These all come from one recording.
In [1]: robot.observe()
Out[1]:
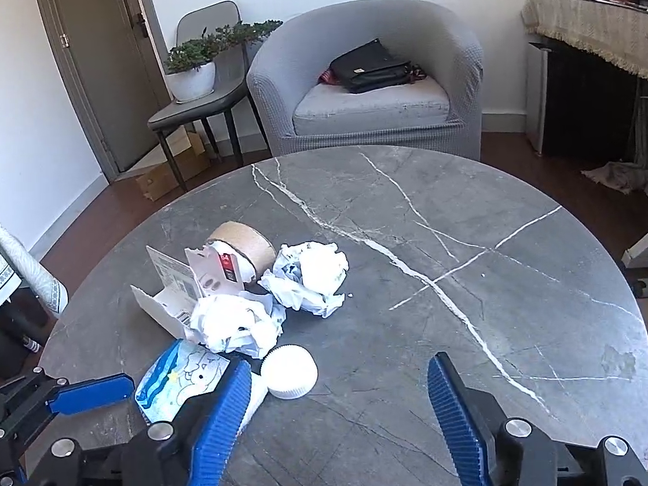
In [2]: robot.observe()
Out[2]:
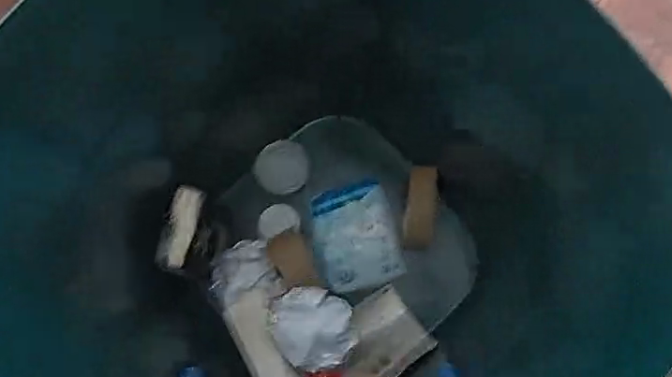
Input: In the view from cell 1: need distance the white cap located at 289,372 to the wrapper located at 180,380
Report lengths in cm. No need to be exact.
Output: 7 centimetres
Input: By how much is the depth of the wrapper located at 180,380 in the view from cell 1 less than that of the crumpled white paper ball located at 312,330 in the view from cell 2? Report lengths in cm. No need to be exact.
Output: 15 centimetres
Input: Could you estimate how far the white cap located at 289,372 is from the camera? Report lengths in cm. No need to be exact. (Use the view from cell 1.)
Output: 19 centimetres
